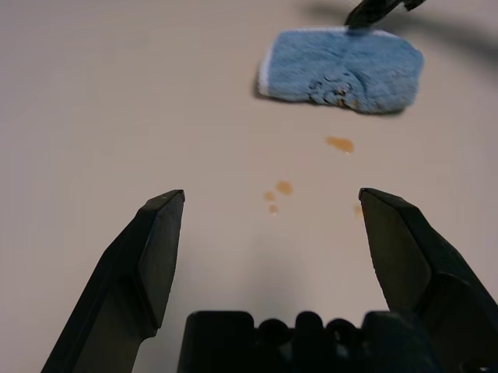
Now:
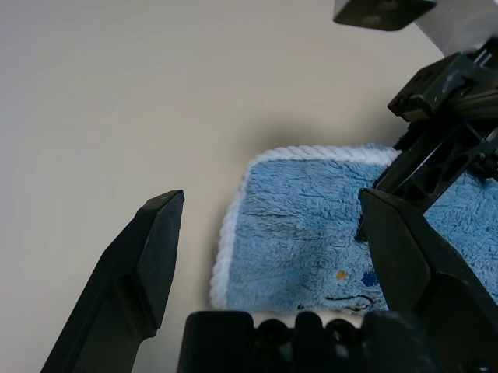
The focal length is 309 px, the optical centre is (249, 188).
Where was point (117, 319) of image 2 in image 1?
on the gripper
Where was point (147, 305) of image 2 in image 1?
on the gripper
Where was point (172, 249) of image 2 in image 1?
on the gripper
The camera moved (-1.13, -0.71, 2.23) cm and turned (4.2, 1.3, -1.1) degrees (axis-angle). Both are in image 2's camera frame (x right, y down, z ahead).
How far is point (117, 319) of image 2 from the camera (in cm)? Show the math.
Match in image 1: it moves with the camera, so can't triangulate
Depth ~ 7.5 cm
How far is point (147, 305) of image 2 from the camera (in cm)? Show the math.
Match in image 1: it moves with the camera, so can't triangulate
Depth ~ 8.2 cm
